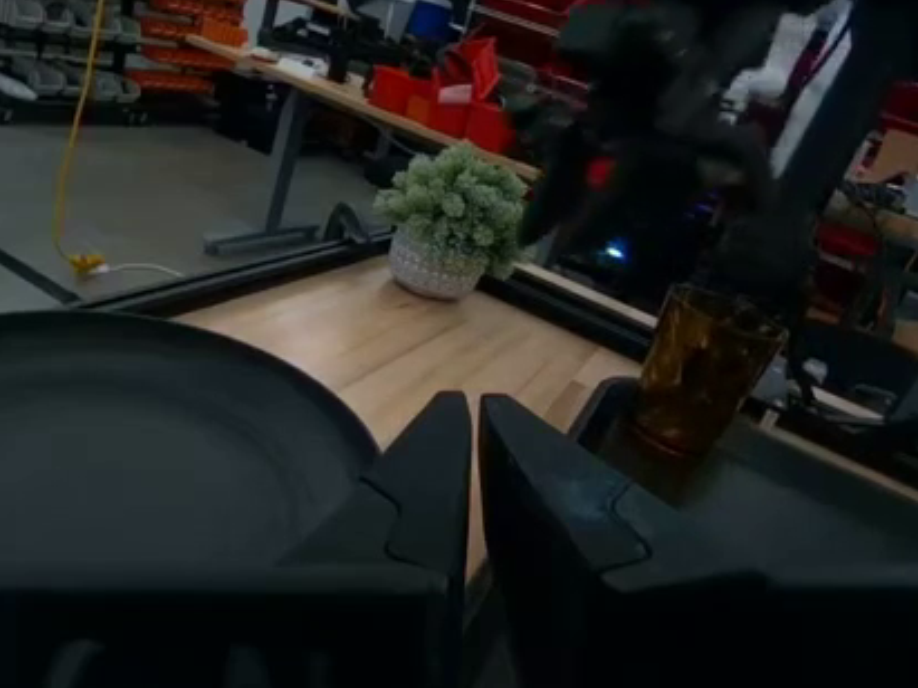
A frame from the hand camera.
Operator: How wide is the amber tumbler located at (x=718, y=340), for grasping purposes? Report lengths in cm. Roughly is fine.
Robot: 7 cm
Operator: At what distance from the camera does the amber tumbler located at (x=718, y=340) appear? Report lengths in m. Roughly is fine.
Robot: 0.51 m
